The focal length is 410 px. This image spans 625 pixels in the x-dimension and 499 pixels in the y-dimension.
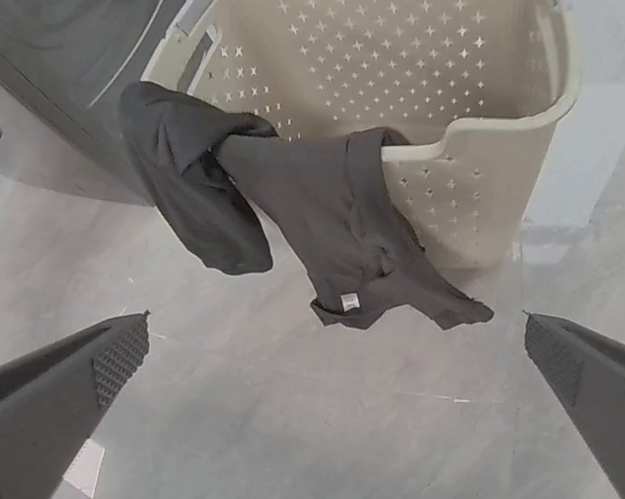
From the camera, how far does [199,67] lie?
1.426ft

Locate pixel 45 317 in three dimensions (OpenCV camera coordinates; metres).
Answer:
(-0.532, 0.167, 0.771)

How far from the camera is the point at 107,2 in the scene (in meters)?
0.527

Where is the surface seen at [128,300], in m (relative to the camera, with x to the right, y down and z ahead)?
(-0.324, 0.103, 0.719)

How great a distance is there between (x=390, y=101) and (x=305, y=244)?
28.7 cm

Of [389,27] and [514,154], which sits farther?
[389,27]

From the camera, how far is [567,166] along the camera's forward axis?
53.4 cm

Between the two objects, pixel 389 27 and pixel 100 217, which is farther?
pixel 100 217

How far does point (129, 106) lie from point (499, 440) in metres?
0.545

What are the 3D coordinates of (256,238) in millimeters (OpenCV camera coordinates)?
(-59, -11, 439)

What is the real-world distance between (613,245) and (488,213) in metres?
0.273

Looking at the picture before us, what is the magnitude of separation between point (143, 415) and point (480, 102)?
2.294 feet

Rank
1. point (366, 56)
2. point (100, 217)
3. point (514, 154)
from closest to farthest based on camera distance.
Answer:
1. point (514, 154)
2. point (366, 56)
3. point (100, 217)

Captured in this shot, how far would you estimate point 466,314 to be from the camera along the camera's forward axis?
385 mm

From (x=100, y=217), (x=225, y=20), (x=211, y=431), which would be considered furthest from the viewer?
(x=100, y=217)

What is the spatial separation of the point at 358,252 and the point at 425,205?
0.117 meters

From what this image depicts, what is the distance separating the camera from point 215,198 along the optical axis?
14.19 inches

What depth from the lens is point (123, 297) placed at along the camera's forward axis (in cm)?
72.3

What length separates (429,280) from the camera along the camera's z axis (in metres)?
0.368

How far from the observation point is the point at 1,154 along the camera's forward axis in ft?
2.396

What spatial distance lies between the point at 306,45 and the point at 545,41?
326 mm

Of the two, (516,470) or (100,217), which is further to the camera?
(100,217)

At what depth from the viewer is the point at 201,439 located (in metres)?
0.593
